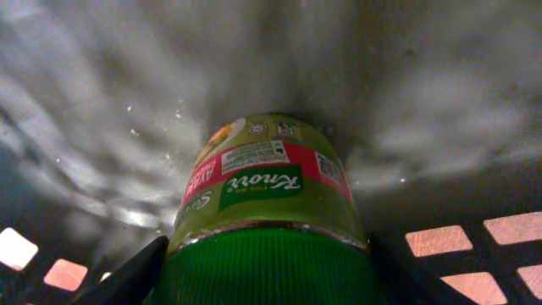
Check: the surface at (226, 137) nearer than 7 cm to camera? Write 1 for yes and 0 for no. 0
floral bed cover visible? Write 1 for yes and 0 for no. 0
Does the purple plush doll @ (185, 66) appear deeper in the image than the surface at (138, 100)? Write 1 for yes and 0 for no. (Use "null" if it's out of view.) null
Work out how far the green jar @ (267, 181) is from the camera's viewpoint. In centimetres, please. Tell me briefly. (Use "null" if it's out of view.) I'd say 7.9 cm.
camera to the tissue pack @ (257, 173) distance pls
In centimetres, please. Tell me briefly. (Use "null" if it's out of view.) null
